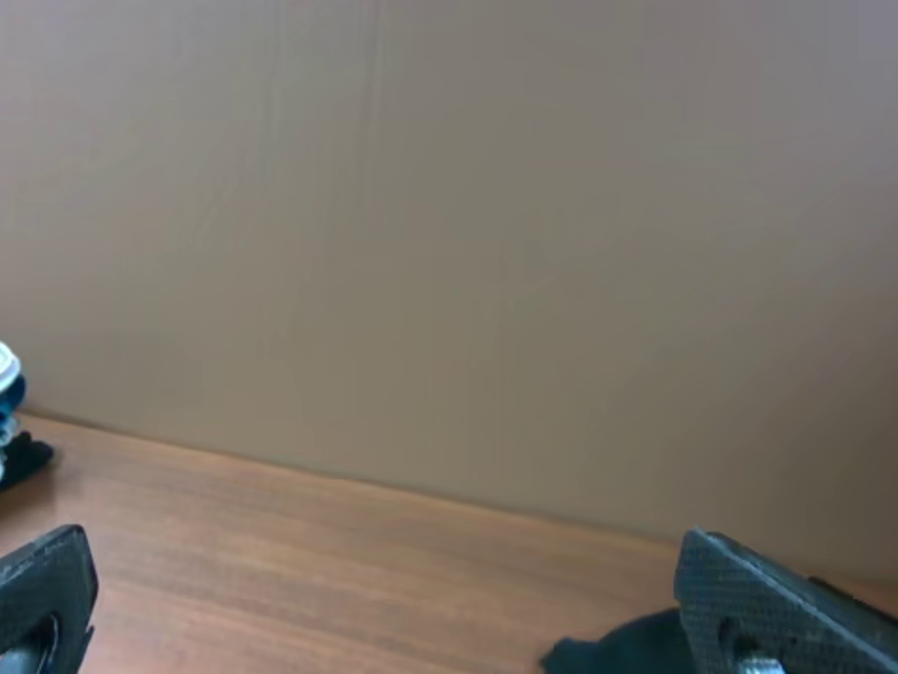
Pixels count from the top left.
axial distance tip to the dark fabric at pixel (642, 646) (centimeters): 23.2
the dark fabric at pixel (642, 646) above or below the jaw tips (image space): below
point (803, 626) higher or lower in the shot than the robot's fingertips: lower
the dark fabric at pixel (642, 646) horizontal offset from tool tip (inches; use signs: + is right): +6.9
